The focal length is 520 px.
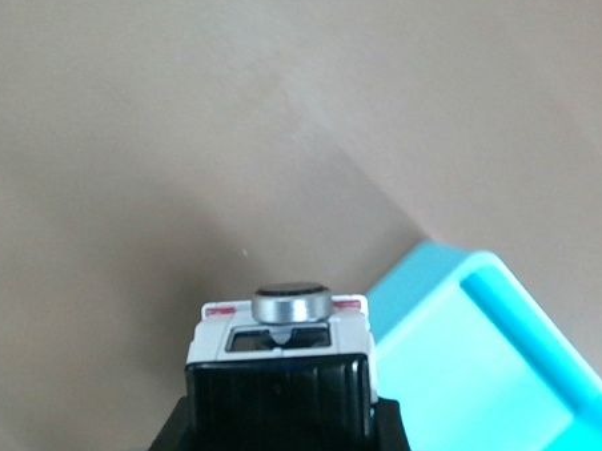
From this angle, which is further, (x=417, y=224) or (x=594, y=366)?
(x=594, y=366)

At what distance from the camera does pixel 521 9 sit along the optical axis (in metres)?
0.382

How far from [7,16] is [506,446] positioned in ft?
1.668

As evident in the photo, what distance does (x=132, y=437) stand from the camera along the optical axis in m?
0.403

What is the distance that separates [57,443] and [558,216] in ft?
1.427

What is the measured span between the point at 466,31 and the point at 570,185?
150 millimetres

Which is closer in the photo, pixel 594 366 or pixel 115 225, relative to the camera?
pixel 115 225

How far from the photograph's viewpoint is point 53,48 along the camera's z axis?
1.162 feet

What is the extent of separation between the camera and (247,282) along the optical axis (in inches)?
15.47

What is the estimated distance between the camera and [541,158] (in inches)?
15.83

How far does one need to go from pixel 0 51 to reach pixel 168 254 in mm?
173

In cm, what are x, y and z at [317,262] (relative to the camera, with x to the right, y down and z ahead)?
(1.3, 2.9, 39.6)

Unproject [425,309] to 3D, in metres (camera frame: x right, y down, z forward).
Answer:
(0.076, 0.051, 0.309)

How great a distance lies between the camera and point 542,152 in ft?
1.315

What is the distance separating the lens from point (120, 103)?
364mm

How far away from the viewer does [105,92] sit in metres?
0.362

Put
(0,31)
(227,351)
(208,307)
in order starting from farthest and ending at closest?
(0,31)
(208,307)
(227,351)

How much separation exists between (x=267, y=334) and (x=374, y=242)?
0.274m

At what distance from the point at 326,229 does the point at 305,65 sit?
120mm

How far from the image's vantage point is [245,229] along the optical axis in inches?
15.22

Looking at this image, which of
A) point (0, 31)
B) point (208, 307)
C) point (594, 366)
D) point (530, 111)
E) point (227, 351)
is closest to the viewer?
point (227, 351)

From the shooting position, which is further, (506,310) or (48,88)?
(506,310)

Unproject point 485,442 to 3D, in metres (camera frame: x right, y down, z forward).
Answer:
(0.161, 0.190, 0.436)
